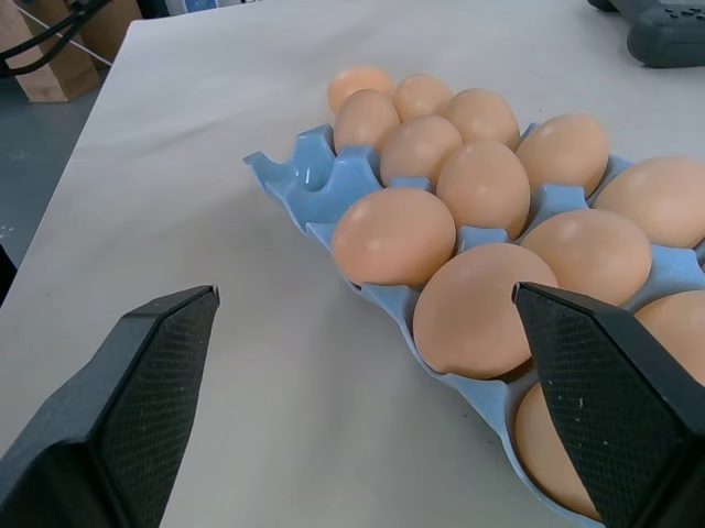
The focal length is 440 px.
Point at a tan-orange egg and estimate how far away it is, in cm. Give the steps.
Location: (394, 237)
Edge pixels: (333, 237), (454, 237)
Size in the image = 454 - 333 = 121 px
True size ≈ 4.4 cm
Depth = focal length × true size / size in the image = 440 × 4.4 / 121 = 16.0 cm
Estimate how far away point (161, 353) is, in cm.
7.1
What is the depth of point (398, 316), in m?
0.144
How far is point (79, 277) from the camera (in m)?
0.241
